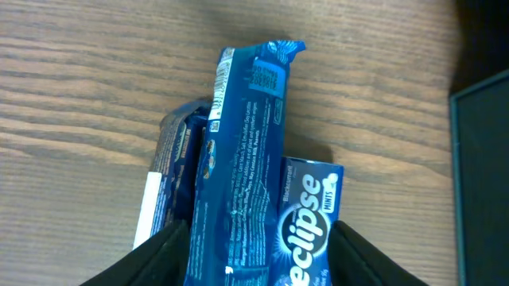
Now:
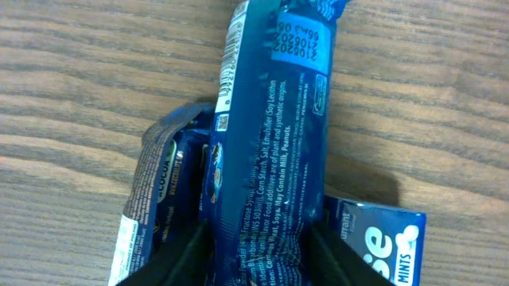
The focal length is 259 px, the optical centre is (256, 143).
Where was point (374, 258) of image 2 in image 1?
[309, 194]
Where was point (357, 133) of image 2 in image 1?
[305, 118]
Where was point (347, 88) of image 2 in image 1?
[298, 88]
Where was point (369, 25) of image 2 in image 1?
[312, 44]
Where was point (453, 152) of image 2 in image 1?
[372, 131]
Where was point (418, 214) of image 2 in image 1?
[339, 167]
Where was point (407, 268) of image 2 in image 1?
[330, 200]
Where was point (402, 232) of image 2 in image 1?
[326, 177]
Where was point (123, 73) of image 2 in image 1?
[138, 80]
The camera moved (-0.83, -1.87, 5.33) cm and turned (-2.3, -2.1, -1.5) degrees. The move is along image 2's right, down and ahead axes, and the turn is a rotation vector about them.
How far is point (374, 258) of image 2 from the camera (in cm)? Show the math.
In image 1: (309, 194)
Lens distortion: small
With the camera's turn undone = (309, 194) rotated by (2.3, 2.1, 1.5) degrees = (317, 185)
Shift in y = 185 - 258 = -73 px
Pixels from centre = 185 - 143 = 42 px
Depth = (focal length * move down - pixels from centre * move ahead) / shift = (259 * (-1.87) - 42 * 5.33) / (-73) = (-484.33 - 223.86) / (-73) = -708.19 / (-73) = 9.7 cm
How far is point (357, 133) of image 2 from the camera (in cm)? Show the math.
In image 1: (305, 118)
Lens distortion: small
With the camera's turn undone = (305, 118) rotated by (2.3, 2.1, 1.5) degrees = (316, 109)
Shift in x = 316 - 357 = -41 px
Pixels from centre = 316 - 256 = 60 px
Depth = (focal length * move right - pixels from centre * move ahead) / shift = (259 * (-0.83) - 60 * 5.33) / (-41) = (-214.97 - 319.8) / (-41) = -534.77 / (-41) = 13.0 cm
